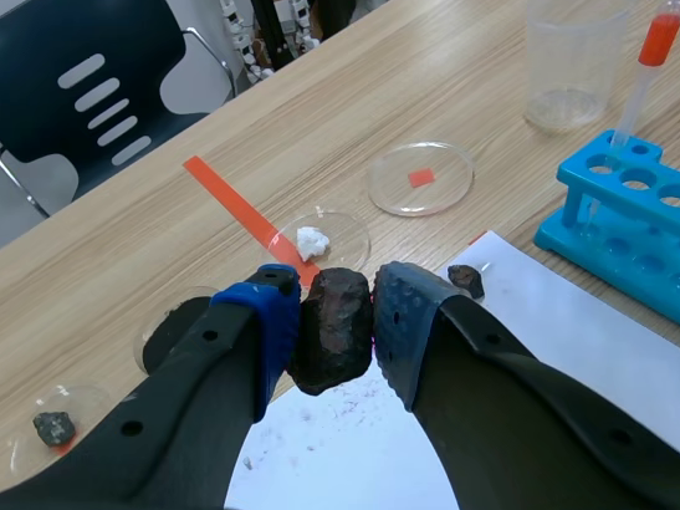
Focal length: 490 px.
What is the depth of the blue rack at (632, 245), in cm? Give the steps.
Actual span: about 7.6 cm
Edge pixels: (604, 279), (665, 167)
Span in pixels = sqrt((665 - 604)^2 + (279 - 167)^2) = 128 px
Distance from the camera = focal length * actual span / span in pixels = 490 * 7.6 / 128 = 29.1 cm
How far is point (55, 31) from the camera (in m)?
0.942
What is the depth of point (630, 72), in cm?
44.3
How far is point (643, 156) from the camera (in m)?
0.291
